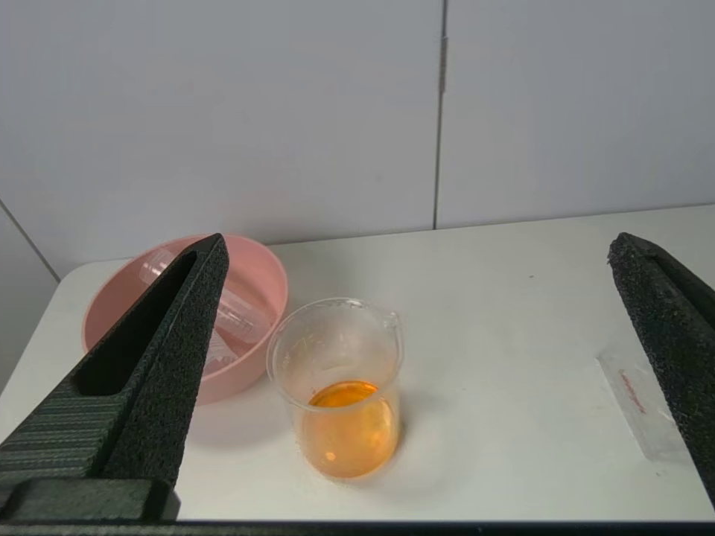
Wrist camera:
Prompt: Is there a pink bowl in view? Reply YES or NO.
Response: YES

Prompt: Estimate depth: the surface at [652, 497]. Use a full sentence.
Response: Judging by eye, the surface at [652, 497] is 31.0 centimetres from the camera.

